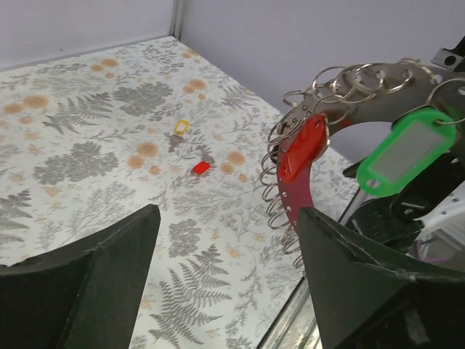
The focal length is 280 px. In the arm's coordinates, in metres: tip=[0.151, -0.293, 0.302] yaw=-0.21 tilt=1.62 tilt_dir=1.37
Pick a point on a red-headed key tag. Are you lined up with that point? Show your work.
Red-headed key tag: pixel (309, 145)
Going straight down, the gripper lands at: (159, 342)
Error right in the image ≈ 0.038 m
Error up in the image ≈ 0.033 m
Image right, in the arm's axes = (cos(yaw), sin(yaw)) = (cos(-0.21), sin(-0.21)) = (0.978, -0.208)
Image up, in the arm's axes = (-sin(yaw), cos(yaw)) = (0.208, 0.978)
Move = error right × image right + error up × image up = 0.038 × (0.978, -0.208) + 0.033 × (0.208, 0.978) = (0.044, 0.024) m
Target = tip + move = (0.151, -0.293) + (0.044, 0.024) = (0.195, -0.269) m
Length of the move = √(0.044² + 0.024²) = 0.050 m
Lined up (within 0.02 m)? 0.050 ≥ 0.02, so no
